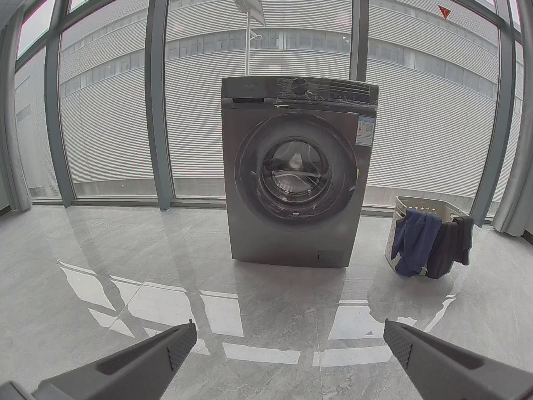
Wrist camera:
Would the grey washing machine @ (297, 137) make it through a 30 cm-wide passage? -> no
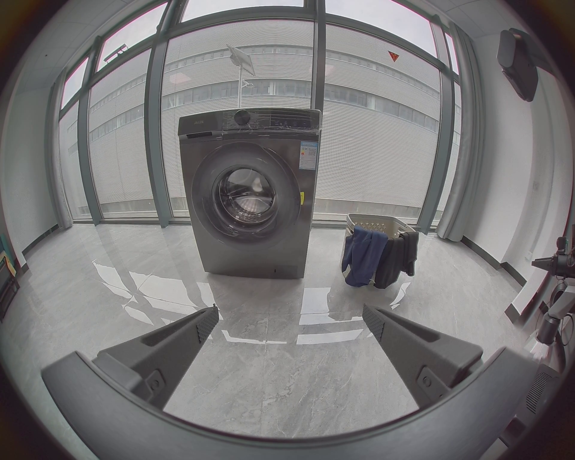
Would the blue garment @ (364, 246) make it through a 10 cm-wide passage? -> no
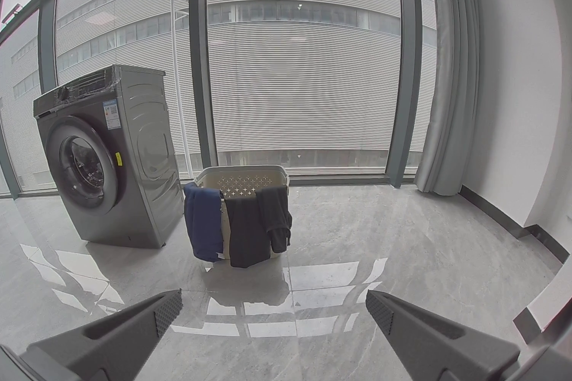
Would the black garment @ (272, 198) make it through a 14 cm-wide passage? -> yes
